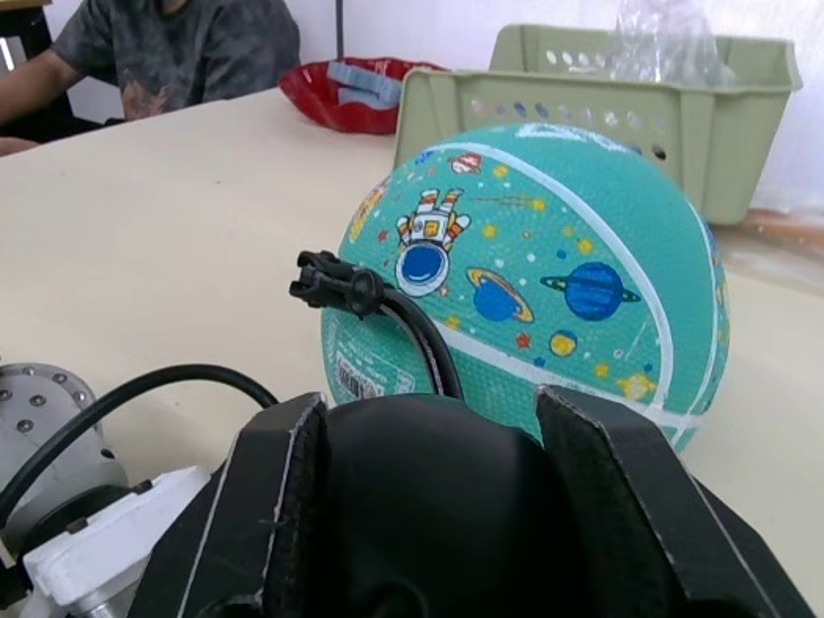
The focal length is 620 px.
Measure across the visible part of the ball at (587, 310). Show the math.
Physical span ≈ 15.2 cm
Edges: (439, 143), (693, 431)
Span in pixels = sqrt((693 - 439)^2 + (431 - 143)^2) = 384 px
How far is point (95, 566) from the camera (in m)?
0.17
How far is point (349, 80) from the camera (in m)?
0.81
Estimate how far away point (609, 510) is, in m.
0.07
